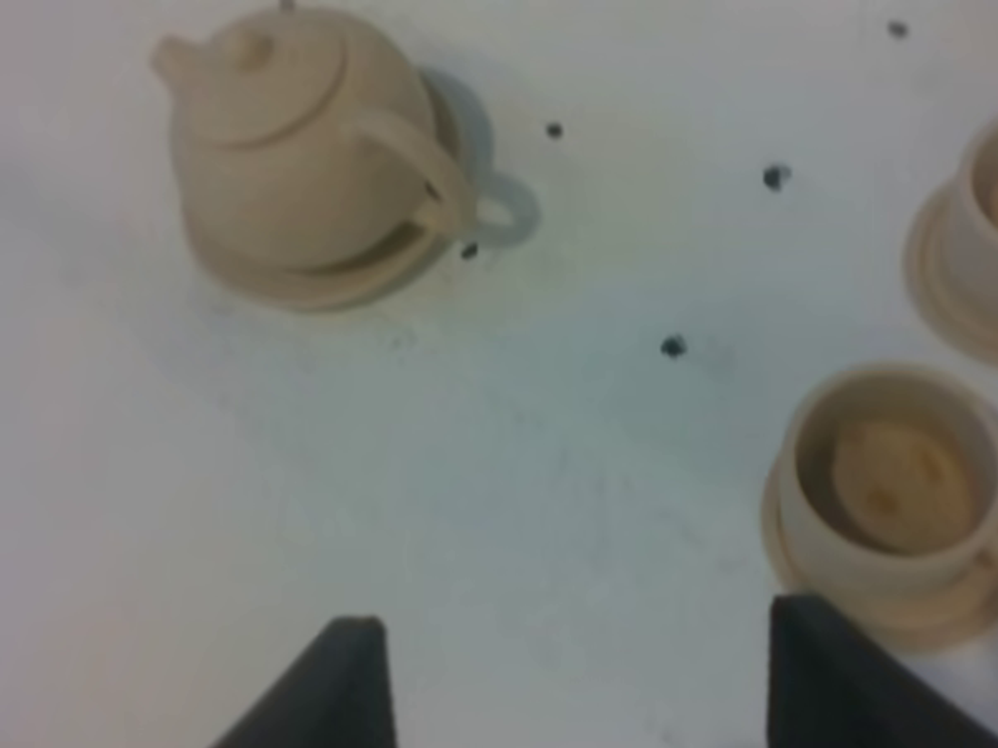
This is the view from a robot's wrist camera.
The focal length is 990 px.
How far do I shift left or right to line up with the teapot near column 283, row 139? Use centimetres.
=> 7.8cm left.
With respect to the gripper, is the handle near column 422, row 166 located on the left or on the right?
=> Left.
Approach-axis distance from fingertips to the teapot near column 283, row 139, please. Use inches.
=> About 8.4in.
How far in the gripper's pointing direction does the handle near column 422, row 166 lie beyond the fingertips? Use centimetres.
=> About 21.1cm.
